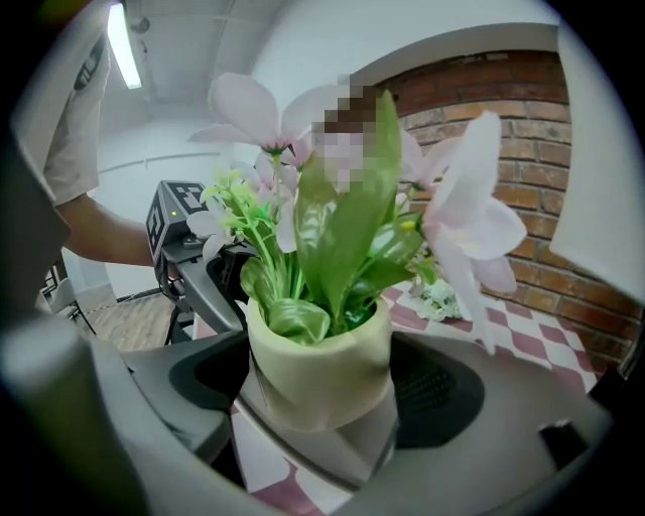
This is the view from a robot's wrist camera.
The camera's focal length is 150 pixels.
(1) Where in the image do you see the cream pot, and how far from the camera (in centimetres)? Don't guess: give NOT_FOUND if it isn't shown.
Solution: <317, 363>, 5.8 centimetres
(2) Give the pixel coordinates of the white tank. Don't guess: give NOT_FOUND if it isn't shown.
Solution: NOT_FOUND
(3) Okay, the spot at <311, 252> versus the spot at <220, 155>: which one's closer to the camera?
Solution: the spot at <311, 252>
